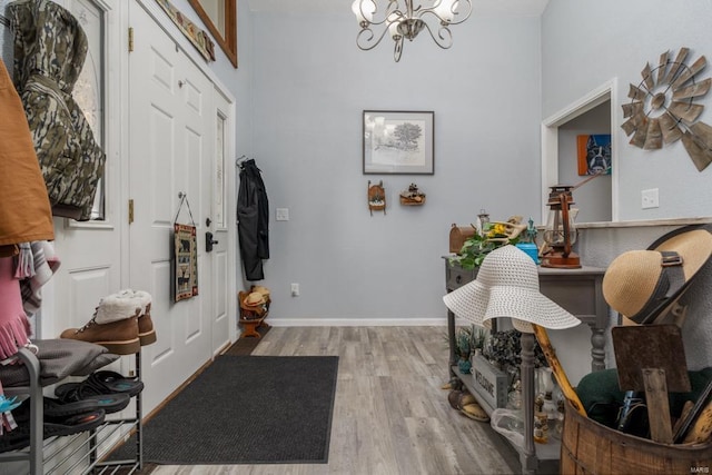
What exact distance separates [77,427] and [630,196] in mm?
3219

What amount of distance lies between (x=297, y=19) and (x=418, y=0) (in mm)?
1198

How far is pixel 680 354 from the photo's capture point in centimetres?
95

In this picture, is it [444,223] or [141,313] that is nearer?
[141,313]

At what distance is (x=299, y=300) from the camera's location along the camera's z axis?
3.74m

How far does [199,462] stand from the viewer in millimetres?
1497

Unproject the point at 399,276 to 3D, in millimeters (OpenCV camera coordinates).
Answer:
(445, 395, 3760)

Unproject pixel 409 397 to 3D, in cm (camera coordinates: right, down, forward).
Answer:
(30, 90, 208)

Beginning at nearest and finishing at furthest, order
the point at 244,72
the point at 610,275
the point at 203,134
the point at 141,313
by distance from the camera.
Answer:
the point at 610,275 < the point at 141,313 < the point at 203,134 < the point at 244,72

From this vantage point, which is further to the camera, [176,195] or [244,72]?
[244,72]

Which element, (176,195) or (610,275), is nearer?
(610,275)

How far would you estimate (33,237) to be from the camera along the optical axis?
2.75 ft

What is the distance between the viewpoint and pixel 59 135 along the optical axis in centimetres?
112

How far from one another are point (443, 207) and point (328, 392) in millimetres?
2265

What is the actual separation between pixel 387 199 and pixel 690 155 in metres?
2.27

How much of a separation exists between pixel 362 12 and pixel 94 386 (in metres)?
2.23

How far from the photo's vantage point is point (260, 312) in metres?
3.32

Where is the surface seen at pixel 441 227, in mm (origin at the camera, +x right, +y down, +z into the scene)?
(863, -102, 3764)

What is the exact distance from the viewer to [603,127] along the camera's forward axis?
12.1ft

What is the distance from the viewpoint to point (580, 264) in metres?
1.57

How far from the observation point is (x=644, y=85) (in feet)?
7.97

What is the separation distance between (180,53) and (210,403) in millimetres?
2066

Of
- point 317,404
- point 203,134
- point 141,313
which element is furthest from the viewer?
point 203,134
